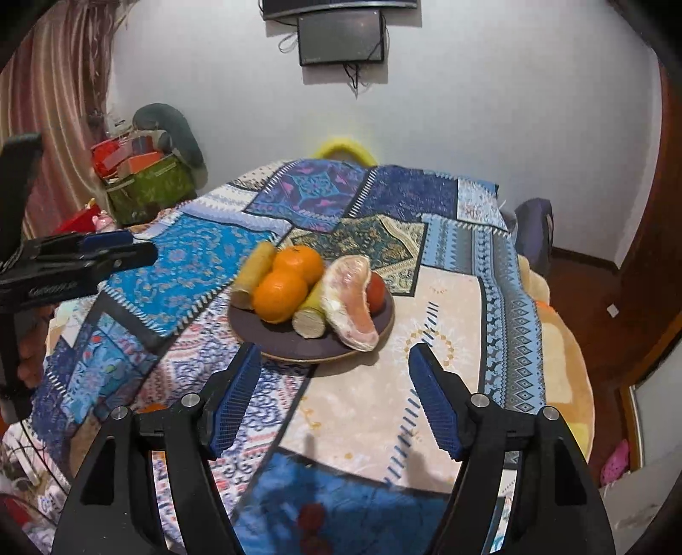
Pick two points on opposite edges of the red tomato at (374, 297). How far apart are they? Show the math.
Actual size ≈ 4.3 cm
Edge pixels: (373, 314), (377, 274)
Apparent size = √((377 - 373)² + (314 - 274)²) = 40 px
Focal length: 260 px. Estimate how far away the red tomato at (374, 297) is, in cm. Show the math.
Distance from the camera = focal length × actual size / apparent size = 260 × 4.3 / 40 = 27.9 cm
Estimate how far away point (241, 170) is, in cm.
139.4
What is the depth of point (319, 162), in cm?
61.2
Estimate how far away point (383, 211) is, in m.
0.458
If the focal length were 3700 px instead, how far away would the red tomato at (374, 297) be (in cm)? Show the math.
Distance from the camera = focal length × actual size / apparent size = 3700 × 4.3 / 40 = 397.8 cm
